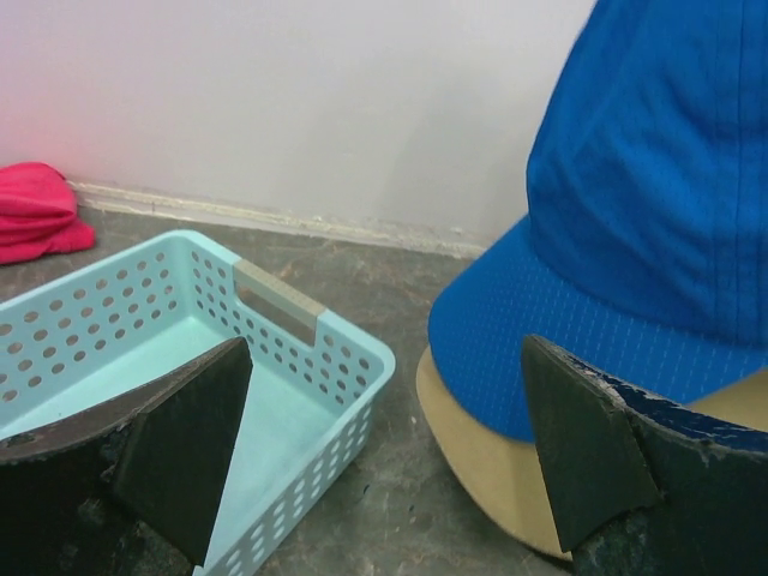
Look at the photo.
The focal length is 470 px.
the depth move for the blue brim at <508, 297> to reach the red cloth at <41, 225>, relative to the camera, is farther
To align with the gripper, the light blue perforated basket at <111, 327> must be shifted in the image frame to the right.
As viewed by the camera, the gripper fingers sit, relative to the blue brim at <508, 297>, on the left.
Best lateral move for the gripper to line up with the red cloth at <41, 225>: left.
The answer for where the red cloth at <41, 225> is vertically in the image relative to the light blue perforated basket at <111, 327> is up.
the depth move for the light blue perforated basket at <111, 327> to reach the blue brim at <508, 297>, relative to the camera, is closer
